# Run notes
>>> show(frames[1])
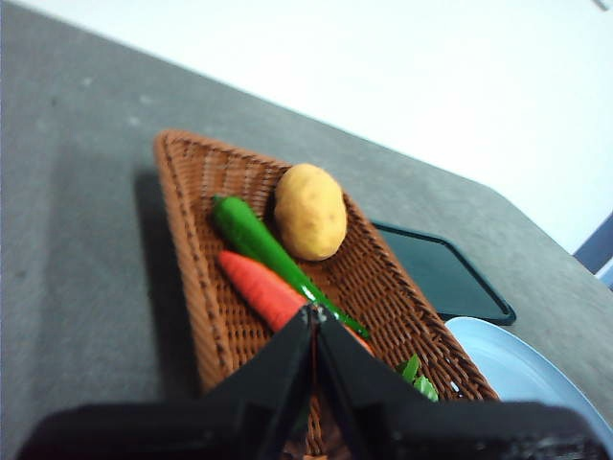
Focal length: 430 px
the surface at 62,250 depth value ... 27.9 cm.
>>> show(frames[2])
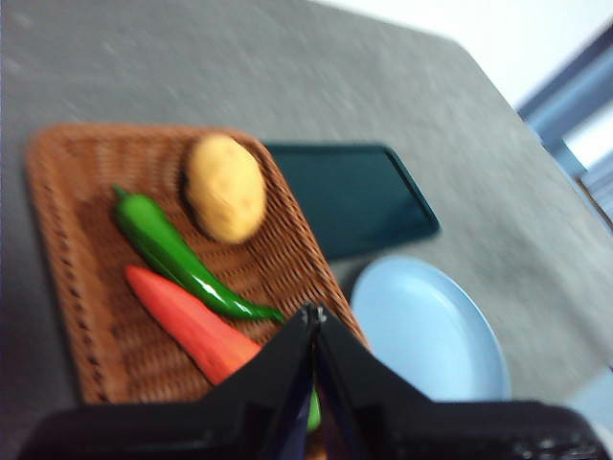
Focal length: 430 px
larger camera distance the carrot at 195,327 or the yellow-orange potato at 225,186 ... The yellow-orange potato.
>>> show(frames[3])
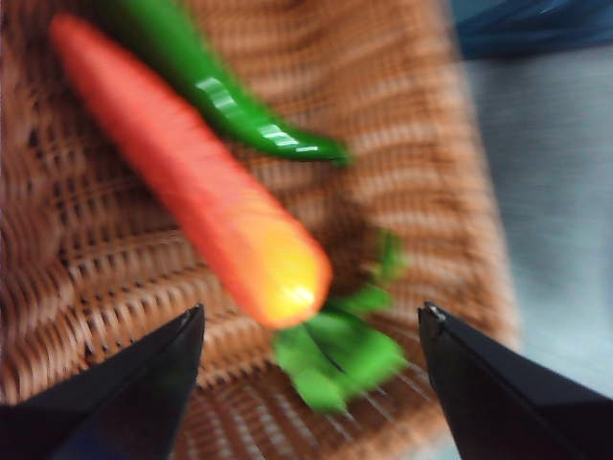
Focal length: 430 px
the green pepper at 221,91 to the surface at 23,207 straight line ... 8.6 cm.
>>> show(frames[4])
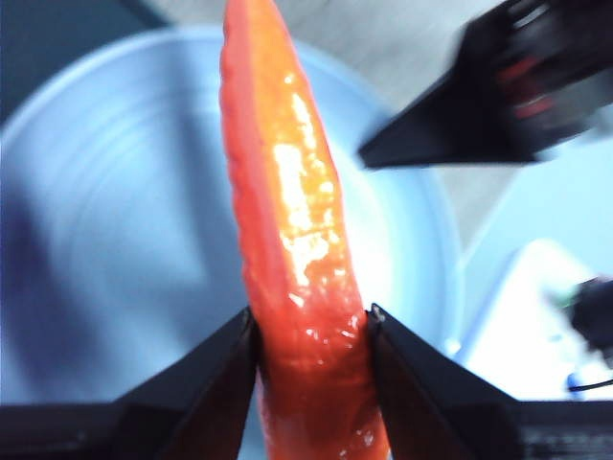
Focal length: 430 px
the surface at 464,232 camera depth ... 37.2 cm.
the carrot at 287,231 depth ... 12.6 cm.
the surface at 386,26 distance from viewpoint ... 44.9 cm.
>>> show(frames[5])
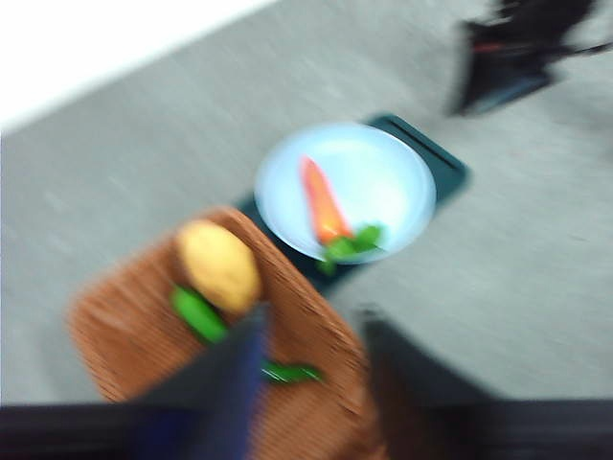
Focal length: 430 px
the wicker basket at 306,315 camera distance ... 40.4 cm.
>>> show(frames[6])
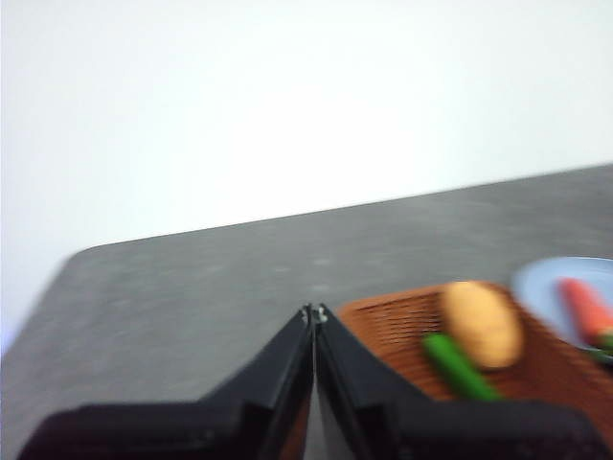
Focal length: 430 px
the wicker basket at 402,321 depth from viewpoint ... 47.6 cm.
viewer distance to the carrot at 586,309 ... 49.0 cm.
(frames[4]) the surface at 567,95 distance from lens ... 17.5 cm.
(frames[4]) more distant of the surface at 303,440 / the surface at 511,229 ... The surface at 511,229.
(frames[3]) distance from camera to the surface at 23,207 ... 16.3 cm.
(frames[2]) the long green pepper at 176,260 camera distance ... 33.1 cm.
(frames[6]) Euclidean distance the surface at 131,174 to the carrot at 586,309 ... 68.6 cm.
